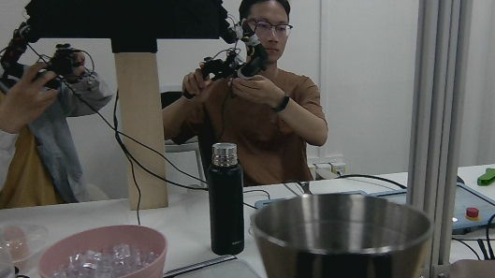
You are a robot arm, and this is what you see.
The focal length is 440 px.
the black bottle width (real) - 7 centimeters.
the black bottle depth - 85 centimeters.
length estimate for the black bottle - 22 centimeters.
